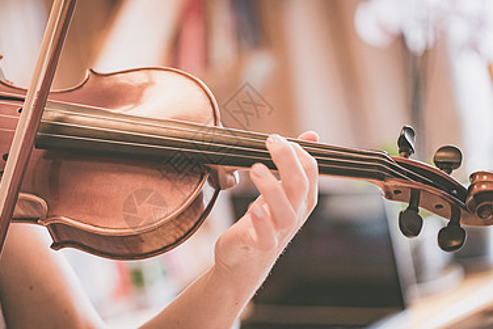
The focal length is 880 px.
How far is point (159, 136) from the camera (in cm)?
68.1
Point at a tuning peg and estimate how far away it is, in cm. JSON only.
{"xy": [411, 216], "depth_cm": 68.6}
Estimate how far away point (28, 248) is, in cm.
77.2
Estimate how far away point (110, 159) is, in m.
0.684
